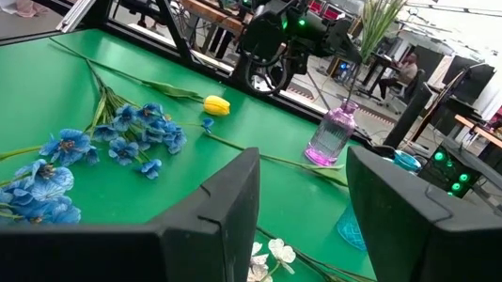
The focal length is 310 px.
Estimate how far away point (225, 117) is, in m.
0.582
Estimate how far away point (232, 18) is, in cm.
210.3
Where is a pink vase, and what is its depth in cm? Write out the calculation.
Location: (332, 133)
Endpoints: (320, 124), (347, 141)
Size in pixels = sqrt((347 - 320)^2 + (141 - 124)^2) = 32 px
Physical size: about 6.0 cm
Depth = focal length * physical size / size in pixels = 310 * 6.0 / 32 = 58.1 cm
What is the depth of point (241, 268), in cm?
7.8
